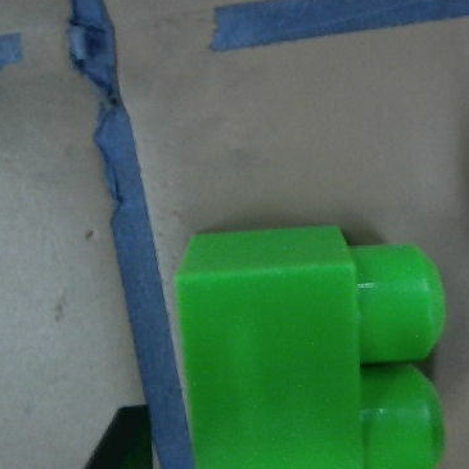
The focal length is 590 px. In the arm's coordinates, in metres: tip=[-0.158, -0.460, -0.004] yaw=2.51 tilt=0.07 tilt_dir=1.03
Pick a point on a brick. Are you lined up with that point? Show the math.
Brick: at (270, 369)
Going straight down, the gripper lands at: (330, 420)
Gap right in the image ≈ -0.016 m
Gap up in the image ≈ 0.028 m
Image right, in the arm's axes = (cos(yaw), sin(yaw)) = (cos(2.51), sin(2.51)) = (-0.807, 0.590)
Image up, in the arm's axes = (-sin(yaw), cos(yaw)) = (-0.590, -0.807)
Move = gap right × image right + gap up × image up = -0.016 × (-0.807, 0.590) + 0.028 × (-0.590, -0.807) = (-0.004, -0.032) m
Target = tip + move = (-0.158, -0.460) + (-0.004, -0.032) = (-0.162, -0.492) m
Distance to move = √((-0.004)² + (-0.032)²) = 0.032 m
Lined up (within 0.02 m)? 0.032 ≥ 0.02, so no
